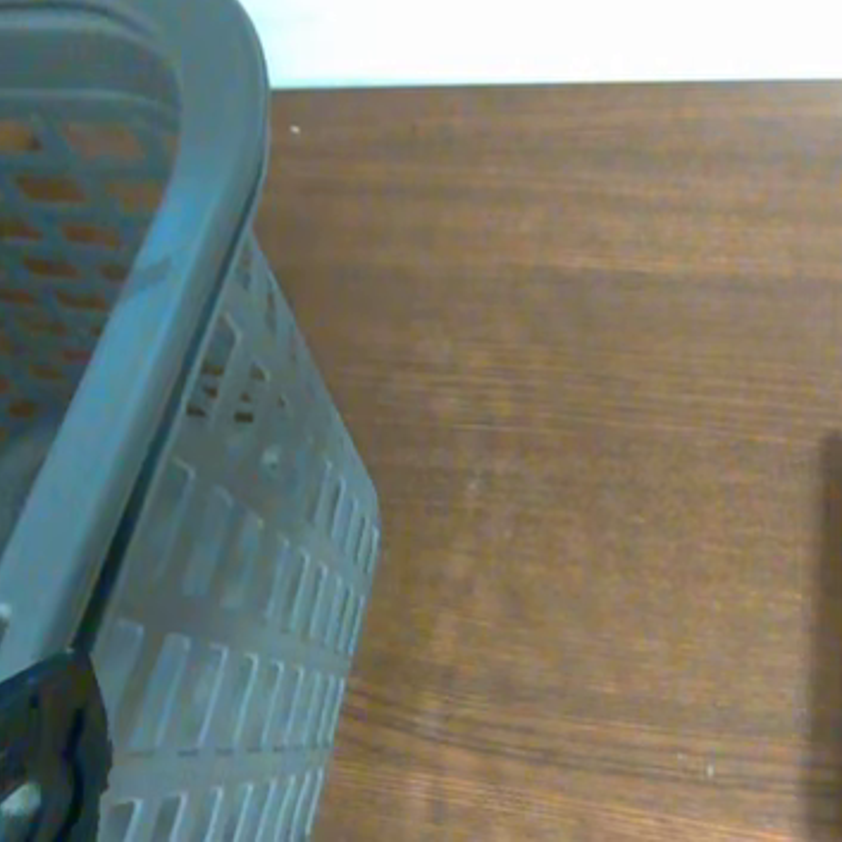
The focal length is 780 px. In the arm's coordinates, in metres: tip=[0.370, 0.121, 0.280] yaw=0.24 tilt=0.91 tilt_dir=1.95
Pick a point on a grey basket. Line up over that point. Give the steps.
Grey basket: at (39, 368)
Spot straight below the gripper: (594, 754)
Error right in the picture ≈ -0.284 m
Error up in the picture ≈ 0.186 m
Picture right, in the arm's axes = (cos(yaw), sin(yaw)) = (cos(0.24), sin(0.24)) = (0.971, 0.238)
Picture up, in the arm's axes = (-sin(yaw), cos(yaw)) = (-0.238, 0.971)
Move = error right · picture right + error up · picture up = -0.284 · (0.971, 0.238) + 0.186 · (-0.238, 0.971) = (-0.320, 0.113) m
New position = tip + move = (0.370, 0.121) + (-0.320, 0.113) = (0.050, 0.234) m
Distance to move = √((-0.320)² + 0.113²) = 0.339 m
Lined up to begin with (within 0.02 m)? 0.339 ≥ 0.02, so no
